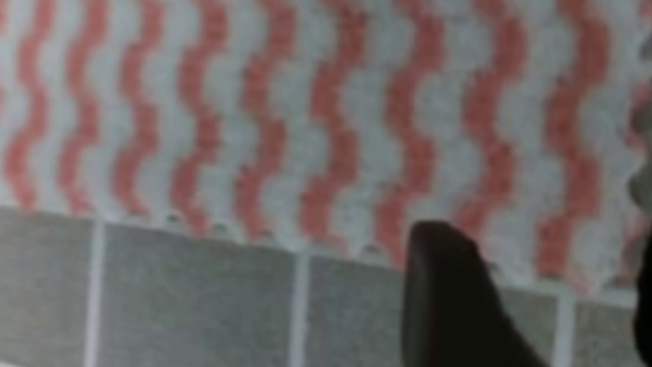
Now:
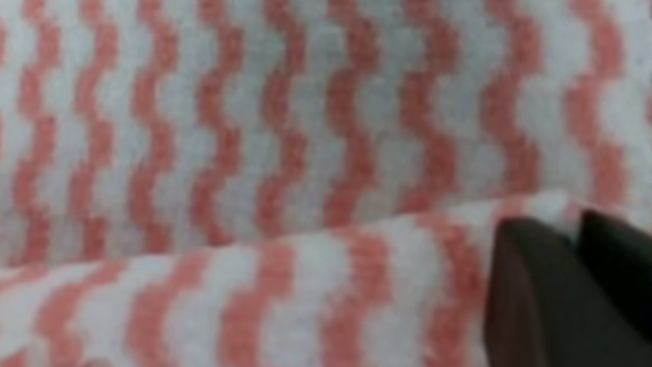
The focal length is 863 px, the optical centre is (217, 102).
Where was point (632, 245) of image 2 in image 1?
on the gripper
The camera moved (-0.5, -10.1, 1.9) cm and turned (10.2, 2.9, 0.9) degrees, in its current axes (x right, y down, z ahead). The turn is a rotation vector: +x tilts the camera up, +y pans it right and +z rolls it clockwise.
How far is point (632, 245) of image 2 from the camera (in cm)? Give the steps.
In image 1: it moves with the camera, so can't triangulate
Estimated depth ≈ 10.3 cm
